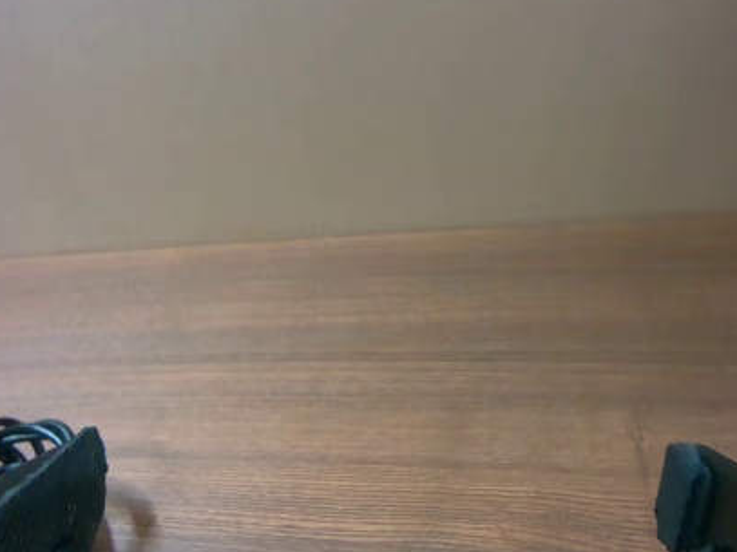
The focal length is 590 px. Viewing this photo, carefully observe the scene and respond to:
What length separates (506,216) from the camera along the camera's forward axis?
2.023 feet

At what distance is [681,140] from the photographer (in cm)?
54.6

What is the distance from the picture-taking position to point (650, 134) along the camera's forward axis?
55.0cm

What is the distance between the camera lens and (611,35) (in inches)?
20.28

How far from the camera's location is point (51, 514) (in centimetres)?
8.3

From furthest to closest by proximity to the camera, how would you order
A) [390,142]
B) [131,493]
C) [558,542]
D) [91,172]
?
1. [91,172]
2. [390,142]
3. [131,493]
4. [558,542]

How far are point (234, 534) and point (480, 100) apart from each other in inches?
17.08

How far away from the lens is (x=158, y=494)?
1.171ft

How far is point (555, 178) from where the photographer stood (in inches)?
23.13

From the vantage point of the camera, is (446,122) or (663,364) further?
(446,122)

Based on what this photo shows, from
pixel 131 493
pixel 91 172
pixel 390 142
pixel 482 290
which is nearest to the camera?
pixel 131 493

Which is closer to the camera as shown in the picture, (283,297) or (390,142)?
(283,297)

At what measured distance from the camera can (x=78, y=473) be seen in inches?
3.53

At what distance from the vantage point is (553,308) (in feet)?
1.523

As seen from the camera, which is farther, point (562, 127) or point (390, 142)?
point (390, 142)

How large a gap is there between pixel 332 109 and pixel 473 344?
29.5cm

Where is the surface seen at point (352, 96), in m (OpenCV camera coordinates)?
(-0.016, -0.181, 0.587)

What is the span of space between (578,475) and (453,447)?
7.2 cm

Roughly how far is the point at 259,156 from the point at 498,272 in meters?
0.286

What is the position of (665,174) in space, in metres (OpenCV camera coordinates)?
(0.294, -0.100, 0.565)

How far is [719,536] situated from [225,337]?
458 mm

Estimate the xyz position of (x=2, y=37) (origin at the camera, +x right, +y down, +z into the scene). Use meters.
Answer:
(-0.387, -0.254, 0.624)

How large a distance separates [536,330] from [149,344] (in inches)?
12.77
